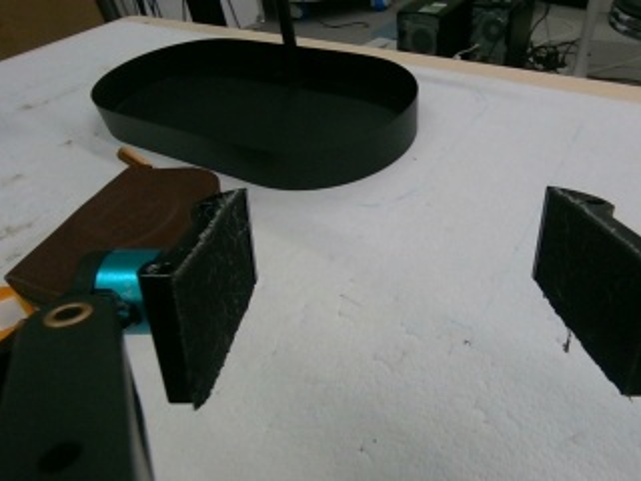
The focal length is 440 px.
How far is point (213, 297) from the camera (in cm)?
8.4
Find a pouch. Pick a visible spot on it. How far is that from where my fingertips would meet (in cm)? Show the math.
Where the fingertips would meet: at (394, 265), depth ≈ 11.2 cm
Pouch: at (115, 227), depth ≈ 23.1 cm
Forward = object depth - fingertip depth = 23.1 - 11.2 = 11.9 cm
Right of the fingertips ≈ -13.9 cm
Down from the fingertips ≈ -1.3 cm
Distance = sqrt(forward^2 + right^2 + down^2) = sqrt(11.9^2 + (-13.9)^2 + (-1.3)^2) = 18.3 cm
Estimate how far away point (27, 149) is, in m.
0.36
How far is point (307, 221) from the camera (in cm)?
26.1
